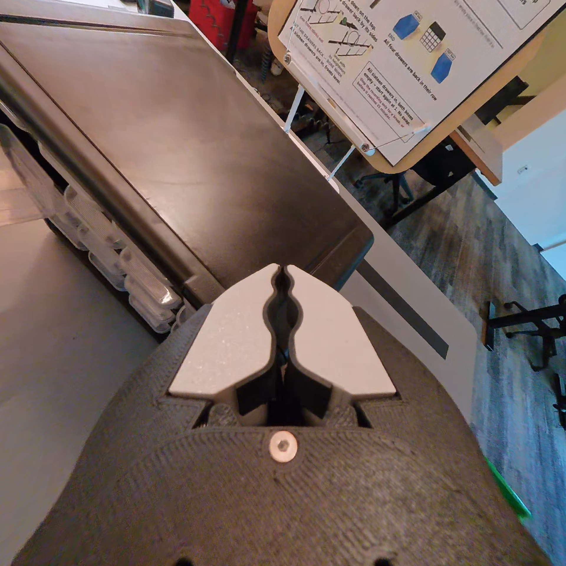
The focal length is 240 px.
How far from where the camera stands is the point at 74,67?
0.448 ft

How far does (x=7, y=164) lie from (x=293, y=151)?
9.87 inches

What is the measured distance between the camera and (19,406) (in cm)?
22.1

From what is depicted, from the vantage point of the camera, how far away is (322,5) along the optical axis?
1.147ft

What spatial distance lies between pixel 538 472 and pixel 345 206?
8.797ft

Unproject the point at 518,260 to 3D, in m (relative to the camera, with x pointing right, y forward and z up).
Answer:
(3.168, 3.200, 0.308)

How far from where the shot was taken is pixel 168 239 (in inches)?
4.89

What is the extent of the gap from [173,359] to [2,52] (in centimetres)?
18.5

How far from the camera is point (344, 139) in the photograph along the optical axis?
223.4 cm

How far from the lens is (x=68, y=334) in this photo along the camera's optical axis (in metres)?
0.26

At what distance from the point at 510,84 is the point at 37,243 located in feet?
8.55

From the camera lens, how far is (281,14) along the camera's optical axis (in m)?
0.38

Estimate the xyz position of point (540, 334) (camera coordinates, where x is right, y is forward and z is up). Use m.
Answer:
(2.425, 2.234, -0.481)

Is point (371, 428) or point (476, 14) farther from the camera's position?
point (476, 14)

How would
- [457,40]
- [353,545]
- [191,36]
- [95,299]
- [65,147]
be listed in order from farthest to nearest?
[457,40], [95,299], [191,36], [65,147], [353,545]

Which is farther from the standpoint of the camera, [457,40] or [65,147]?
[457,40]

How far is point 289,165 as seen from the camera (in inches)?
7.56
